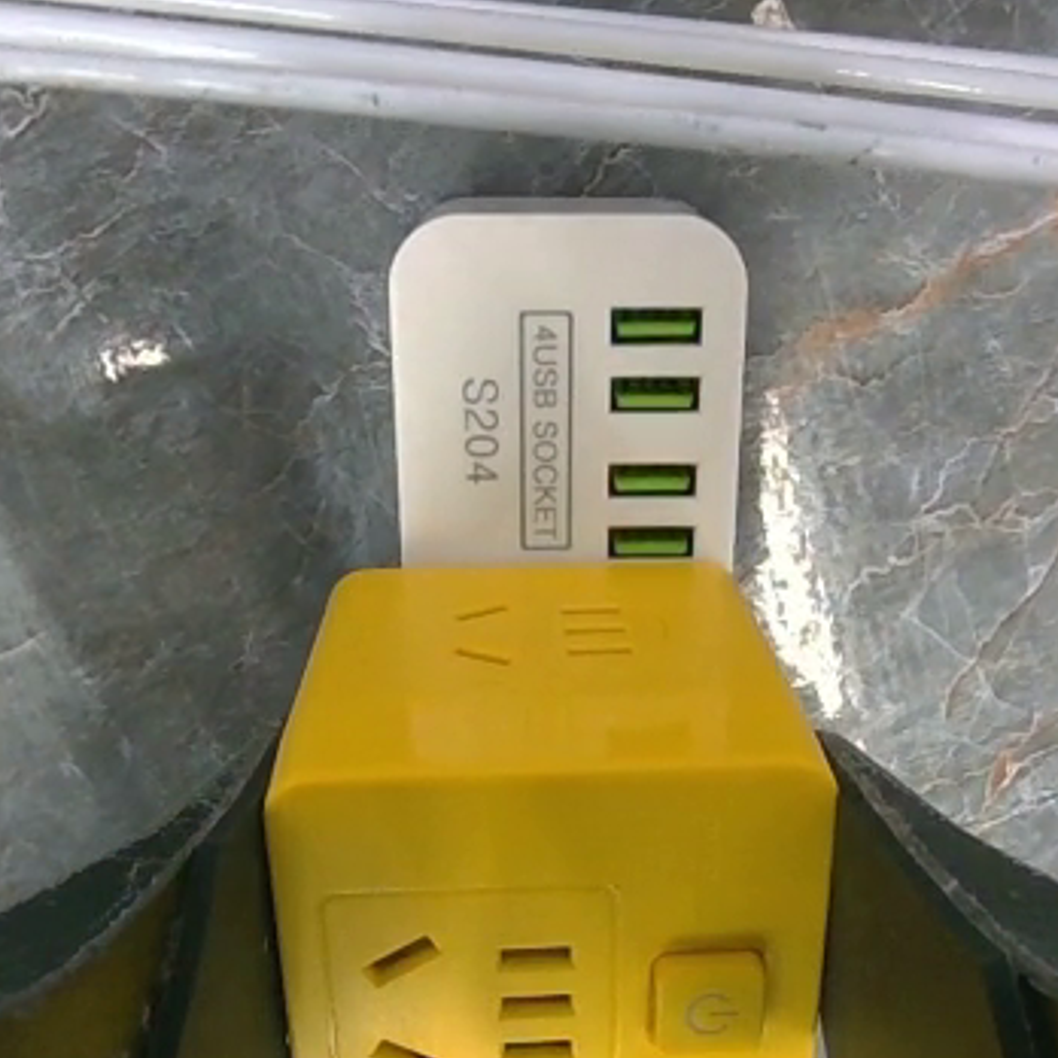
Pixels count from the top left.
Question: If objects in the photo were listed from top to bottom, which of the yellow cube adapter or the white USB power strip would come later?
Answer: the yellow cube adapter

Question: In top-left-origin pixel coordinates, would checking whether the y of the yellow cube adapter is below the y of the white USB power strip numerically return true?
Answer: no

